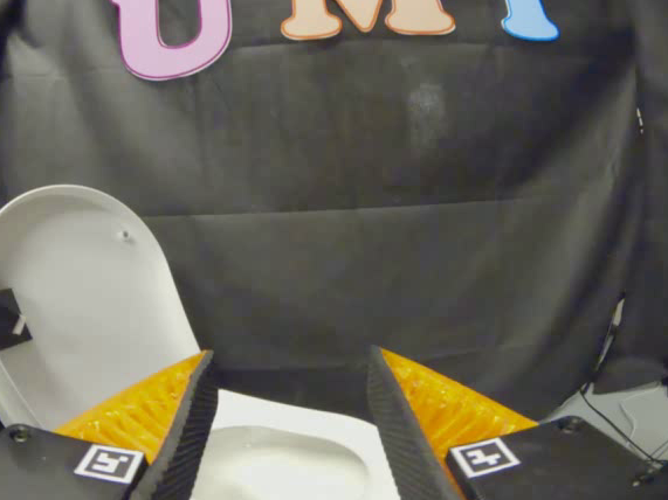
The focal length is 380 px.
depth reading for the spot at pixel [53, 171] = 66.5cm
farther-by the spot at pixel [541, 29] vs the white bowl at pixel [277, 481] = 17.5cm
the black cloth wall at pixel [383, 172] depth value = 72.6cm
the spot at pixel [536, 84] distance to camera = 66.1cm
